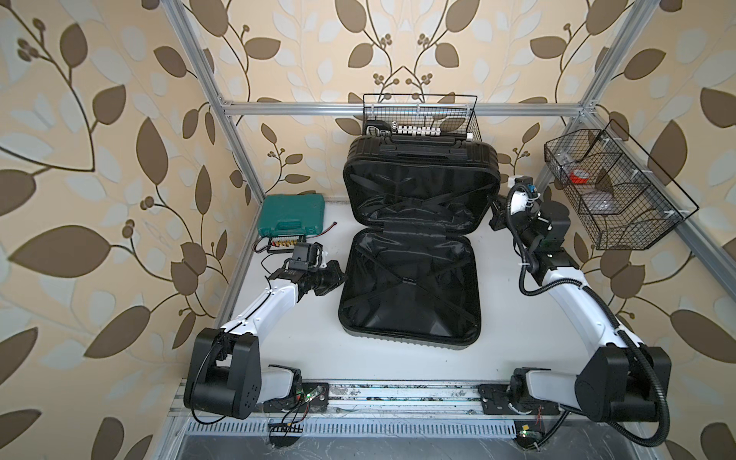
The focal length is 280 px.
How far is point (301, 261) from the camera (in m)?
0.696
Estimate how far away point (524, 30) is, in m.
0.784
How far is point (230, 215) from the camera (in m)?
1.055
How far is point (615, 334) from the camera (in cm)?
43.9
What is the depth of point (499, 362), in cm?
82.3
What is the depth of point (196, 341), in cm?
43.3
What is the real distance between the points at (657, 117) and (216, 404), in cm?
112.4
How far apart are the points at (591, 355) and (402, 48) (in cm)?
85.4
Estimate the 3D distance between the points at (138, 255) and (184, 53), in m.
0.581
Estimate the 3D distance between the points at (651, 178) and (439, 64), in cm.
63.8
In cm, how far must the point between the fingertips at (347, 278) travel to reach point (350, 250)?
10.8
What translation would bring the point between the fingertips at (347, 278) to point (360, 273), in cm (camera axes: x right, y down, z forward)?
3.4, 0.2, 11.6
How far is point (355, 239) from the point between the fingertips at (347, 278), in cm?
16.1
